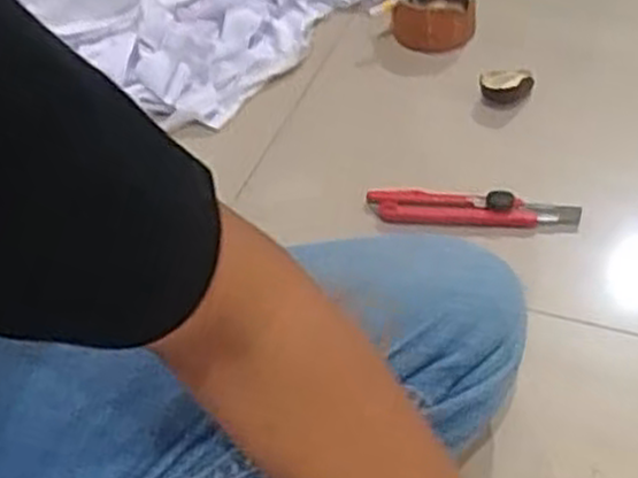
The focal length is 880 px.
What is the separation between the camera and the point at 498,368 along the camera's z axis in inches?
19.78

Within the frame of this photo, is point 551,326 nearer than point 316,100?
Yes

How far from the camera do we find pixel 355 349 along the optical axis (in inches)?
15.51

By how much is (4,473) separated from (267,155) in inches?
15.13

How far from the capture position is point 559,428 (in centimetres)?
58.0

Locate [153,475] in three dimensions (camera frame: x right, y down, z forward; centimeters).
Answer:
(-7.8, 11.6, 46.0)

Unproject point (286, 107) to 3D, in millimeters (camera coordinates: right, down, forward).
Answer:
(-25, -121, 817)

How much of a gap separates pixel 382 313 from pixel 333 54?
42.9 centimetres

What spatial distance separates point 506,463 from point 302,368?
255 mm

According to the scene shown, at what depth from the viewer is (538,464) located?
1.849 feet

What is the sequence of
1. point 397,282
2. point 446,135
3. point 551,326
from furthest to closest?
point 446,135 → point 551,326 → point 397,282

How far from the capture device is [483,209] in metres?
0.688

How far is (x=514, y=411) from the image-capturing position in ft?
1.941

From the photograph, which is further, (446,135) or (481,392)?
(446,135)

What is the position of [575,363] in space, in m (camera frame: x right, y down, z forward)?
(0.183, 0.089, 0.606)

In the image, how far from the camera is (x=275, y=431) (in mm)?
390

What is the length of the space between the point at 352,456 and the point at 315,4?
0.612m

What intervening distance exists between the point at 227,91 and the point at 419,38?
0.623 feet

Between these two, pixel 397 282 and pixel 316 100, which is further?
pixel 316 100

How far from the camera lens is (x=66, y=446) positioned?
458mm

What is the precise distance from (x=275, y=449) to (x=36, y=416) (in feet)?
0.441

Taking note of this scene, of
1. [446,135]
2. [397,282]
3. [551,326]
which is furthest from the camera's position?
[446,135]

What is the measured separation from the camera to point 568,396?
59.2 centimetres
